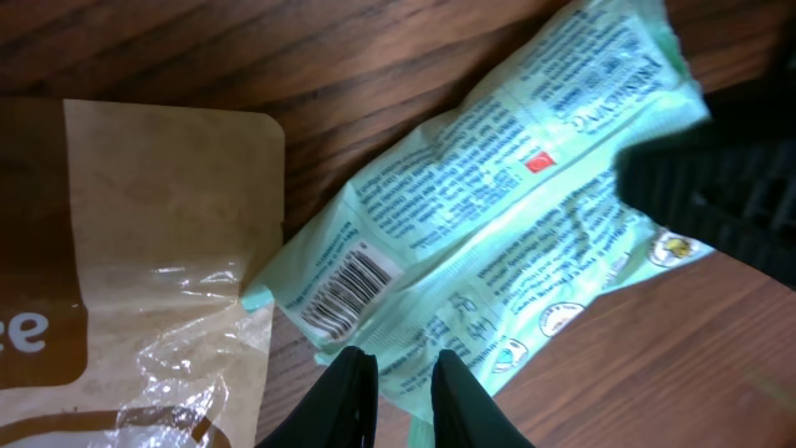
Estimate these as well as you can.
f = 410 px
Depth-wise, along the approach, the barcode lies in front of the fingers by 0.7 inches.
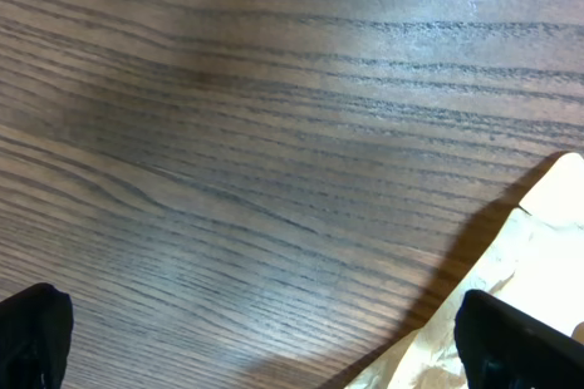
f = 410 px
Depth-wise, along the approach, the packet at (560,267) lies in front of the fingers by 2.0 inches.
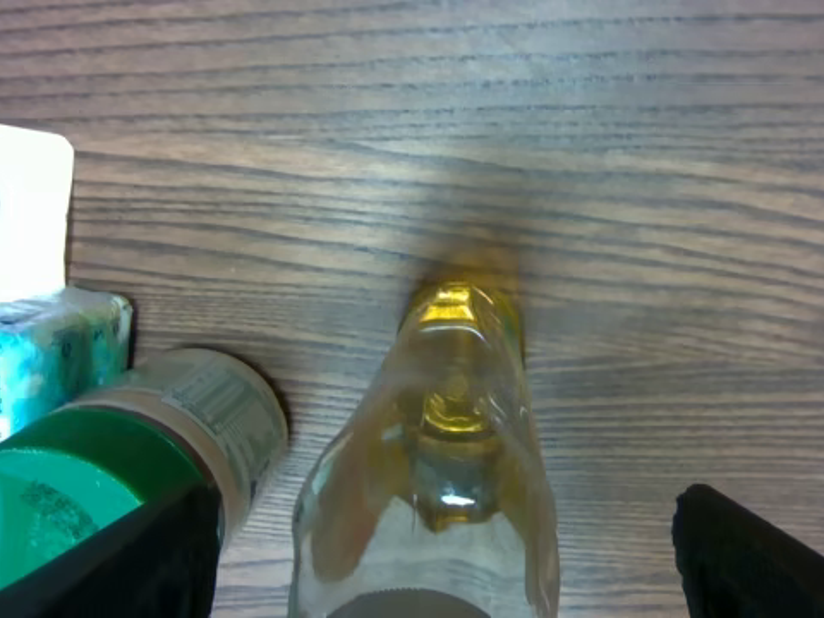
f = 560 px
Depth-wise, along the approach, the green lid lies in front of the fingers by 1.3 inches.
